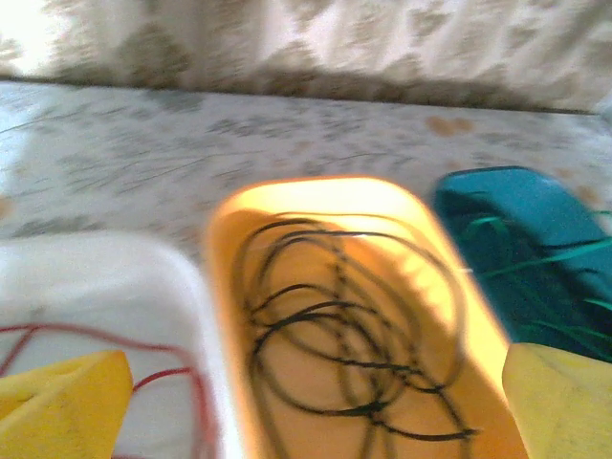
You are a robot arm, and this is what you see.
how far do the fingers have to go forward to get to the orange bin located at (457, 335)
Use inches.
The orange bin located at (457, 335): 5.2 in.
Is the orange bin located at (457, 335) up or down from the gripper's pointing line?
It's down in the gripper's frame.
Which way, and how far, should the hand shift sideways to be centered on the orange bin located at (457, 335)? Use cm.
It's 10.1 cm right.
